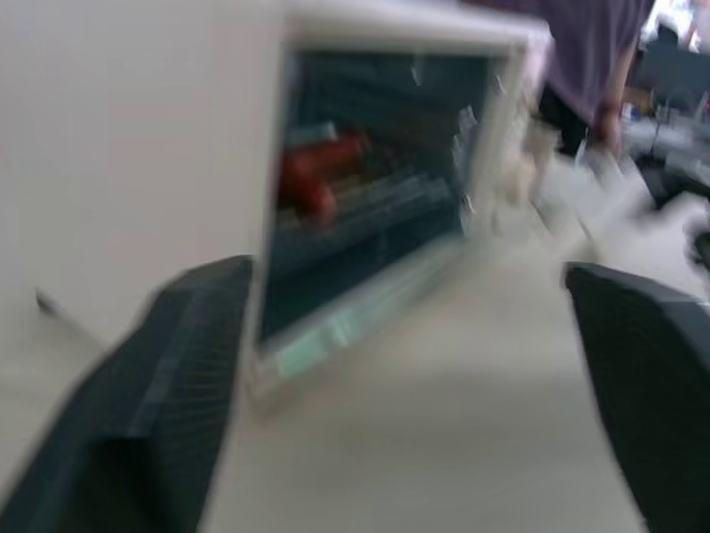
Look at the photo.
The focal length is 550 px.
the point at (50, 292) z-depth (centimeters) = 30.2
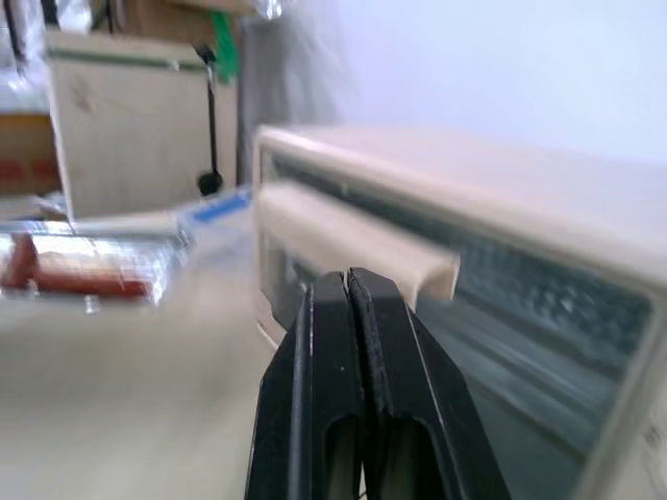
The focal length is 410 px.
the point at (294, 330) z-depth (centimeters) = 7.6
